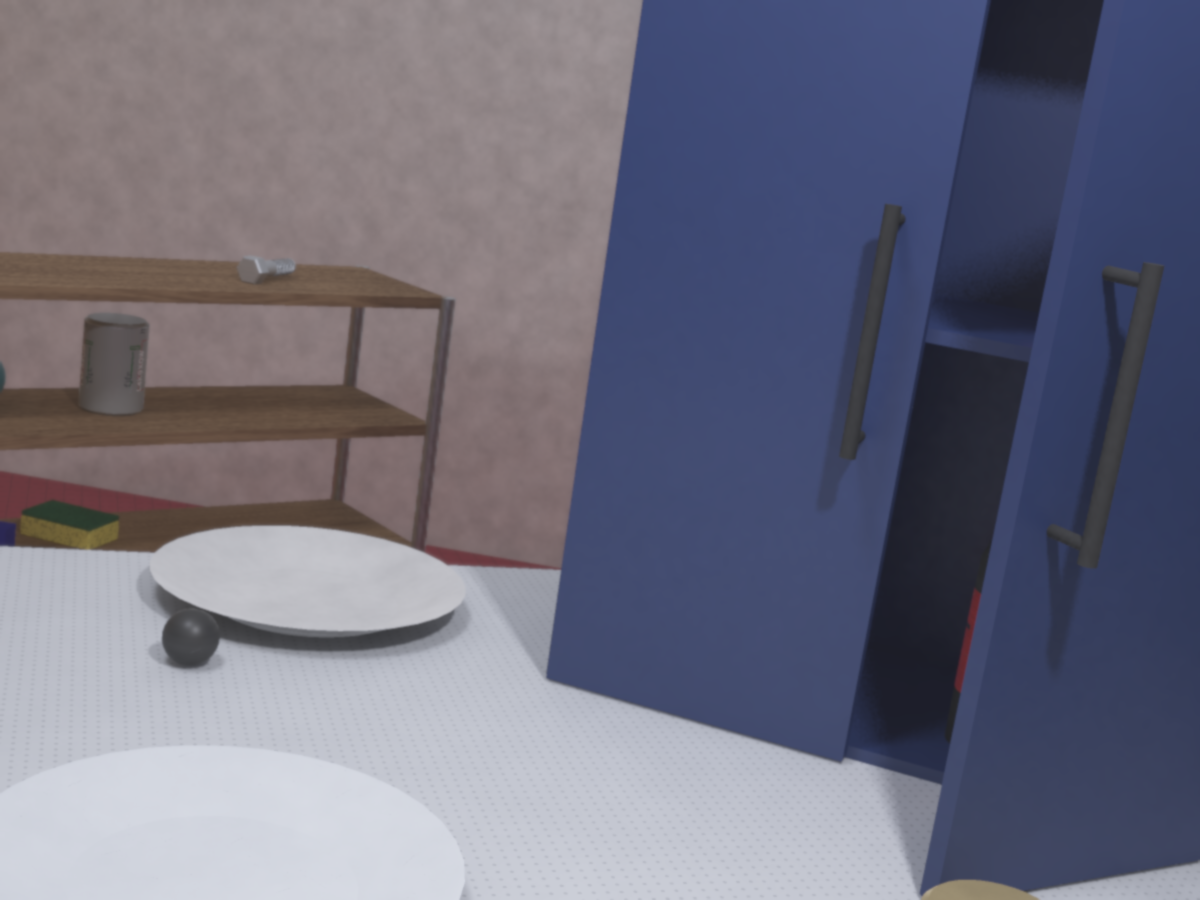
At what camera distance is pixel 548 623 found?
1.328 metres

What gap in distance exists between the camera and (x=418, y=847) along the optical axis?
0.897m

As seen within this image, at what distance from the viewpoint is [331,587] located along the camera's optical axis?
1.326 m

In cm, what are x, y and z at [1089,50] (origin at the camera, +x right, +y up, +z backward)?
(36.6, 29.9, -121.3)

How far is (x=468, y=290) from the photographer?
3.685 m

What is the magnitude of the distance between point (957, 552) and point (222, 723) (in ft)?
1.971

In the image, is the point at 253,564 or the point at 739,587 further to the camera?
the point at 253,564

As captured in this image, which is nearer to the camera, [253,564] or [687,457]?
[687,457]

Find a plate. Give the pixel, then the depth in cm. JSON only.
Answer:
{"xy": [307, 579], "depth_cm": 133.7}

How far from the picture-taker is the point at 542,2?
3.529m

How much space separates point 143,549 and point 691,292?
3.501 feet

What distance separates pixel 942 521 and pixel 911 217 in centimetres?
34.3

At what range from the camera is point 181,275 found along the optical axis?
1.923 meters

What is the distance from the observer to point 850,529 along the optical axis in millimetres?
1100

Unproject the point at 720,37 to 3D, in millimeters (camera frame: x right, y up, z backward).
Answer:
(80, 274, -1076)

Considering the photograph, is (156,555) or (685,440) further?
(156,555)

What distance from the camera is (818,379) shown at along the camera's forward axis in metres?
1.091

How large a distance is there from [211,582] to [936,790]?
583 mm
